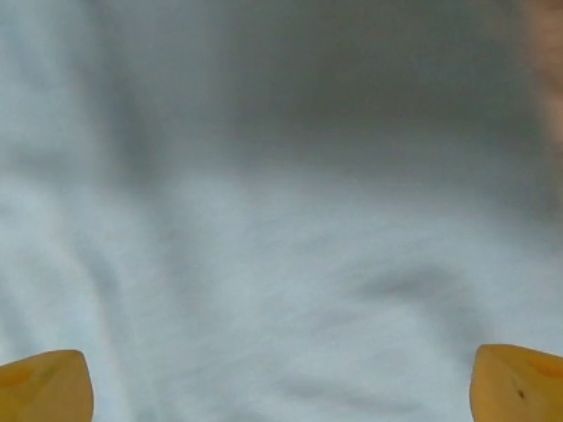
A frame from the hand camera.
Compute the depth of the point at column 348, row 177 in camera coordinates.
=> ~14.3 cm
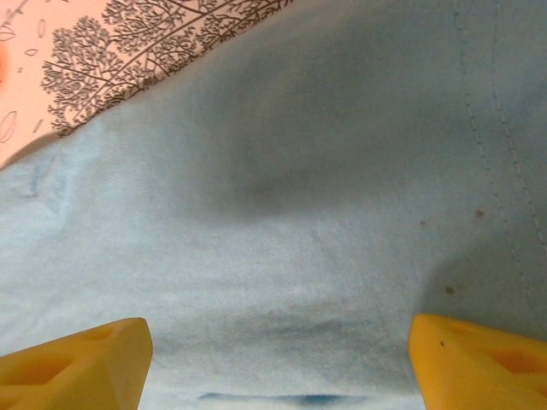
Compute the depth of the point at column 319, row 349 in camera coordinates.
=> ~10.9 cm
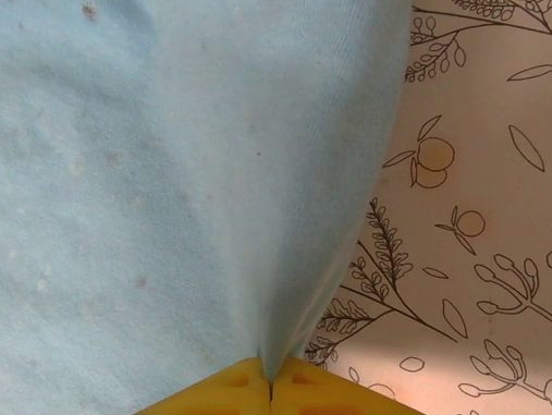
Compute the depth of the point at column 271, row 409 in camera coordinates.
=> ~6.8 cm
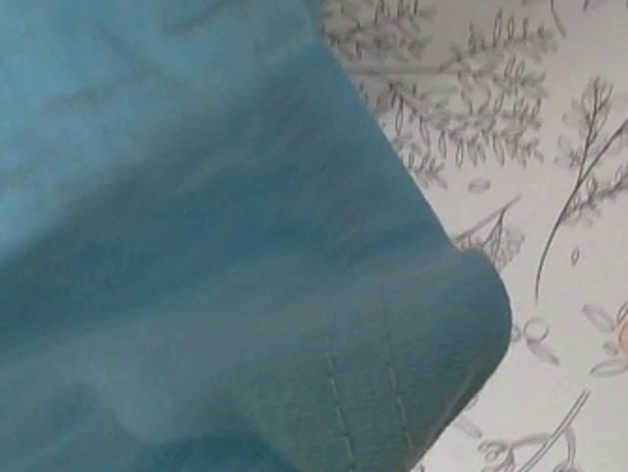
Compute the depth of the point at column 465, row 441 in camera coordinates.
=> ~20.6 cm
